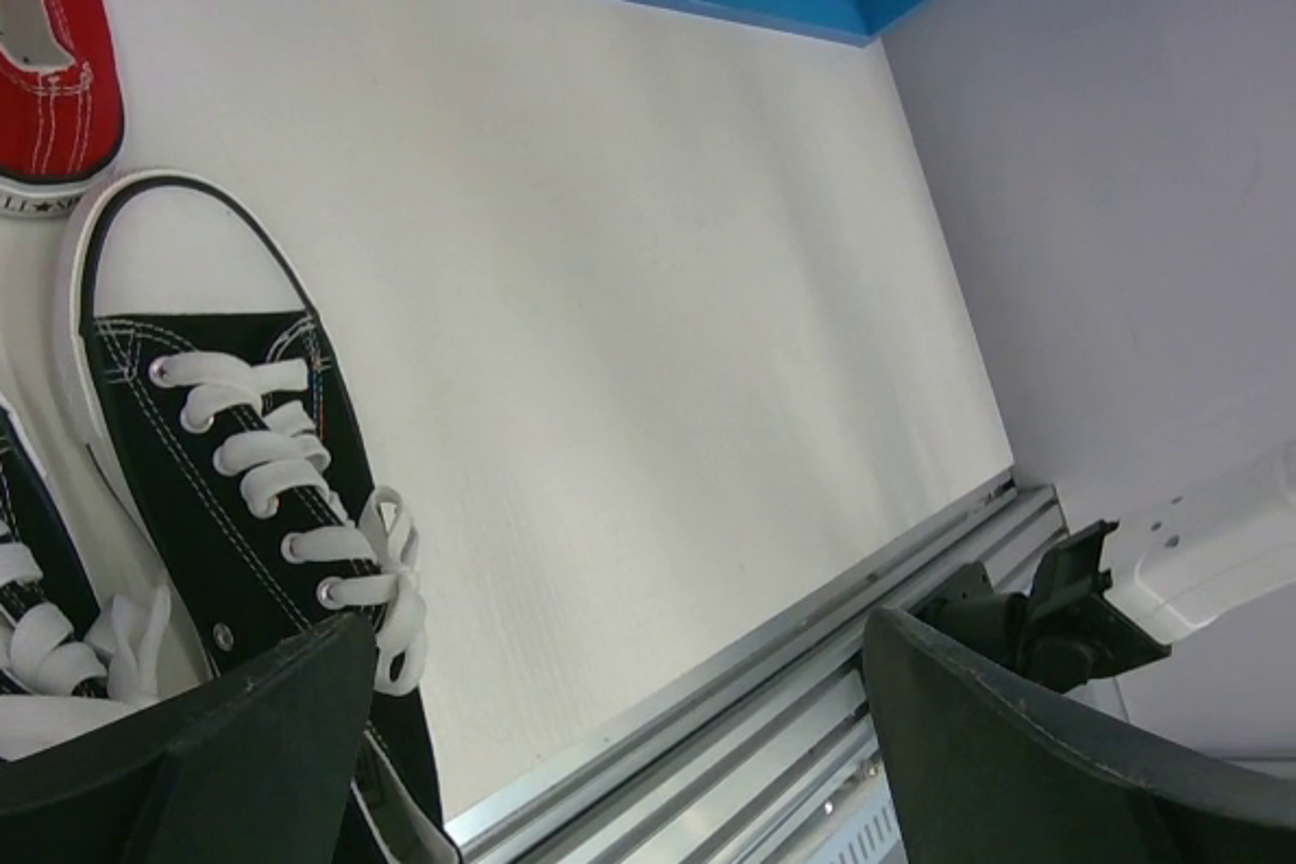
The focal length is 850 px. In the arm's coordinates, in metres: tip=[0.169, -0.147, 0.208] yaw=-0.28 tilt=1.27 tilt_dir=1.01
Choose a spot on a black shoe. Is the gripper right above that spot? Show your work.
Black shoe: at (210, 401)
Where the gripper would land: (243, 704)
Gap right in the image ≈ -0.038 m
Gap up in the image ≈ 0.083 m
Image right, in the arm's axes = (cos(yaw), sin(yaw)) = (cos(-0.28), sin(-0.28)) = (0.961, -0.276)
Image up, in the arm's axes = (-sin(yaw), cos(yaw)) = (0.276, 0.961)
Move = gap right * image right + gap up * image up = -0.038 * (0.961, -0.276) + 0.083 * (0.276, 0.961) = (-0.014, 0.090) m
Goal = tip + move = (0.169, -0.147) + (-0.014, 0.090) = (0.155, -0.057) m
Distance to move = sqrt((-0.014)^2 + 0.090^2) = 0.091 m
Lined up (within 0.02 m)? 0.091 >= 0.02, so no
